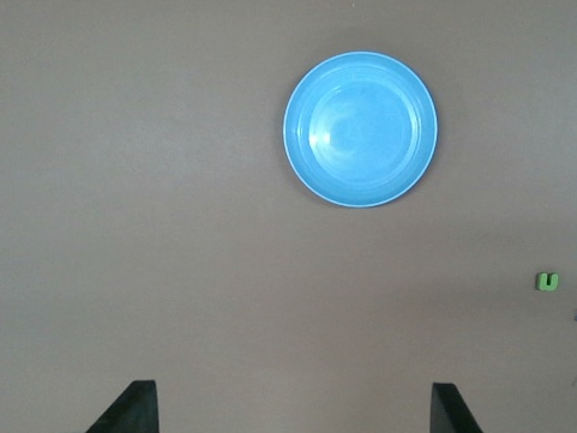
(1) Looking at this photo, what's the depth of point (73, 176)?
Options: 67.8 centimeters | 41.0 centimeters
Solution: 67.8 centimeters
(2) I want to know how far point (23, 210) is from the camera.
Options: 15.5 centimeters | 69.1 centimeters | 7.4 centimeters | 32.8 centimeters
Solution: 69.1 centimeters
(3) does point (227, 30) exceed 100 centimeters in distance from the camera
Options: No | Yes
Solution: No
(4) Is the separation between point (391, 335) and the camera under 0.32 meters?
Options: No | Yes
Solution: No
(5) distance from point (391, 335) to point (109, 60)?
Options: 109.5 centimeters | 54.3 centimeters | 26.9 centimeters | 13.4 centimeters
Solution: 54.3 centimeters
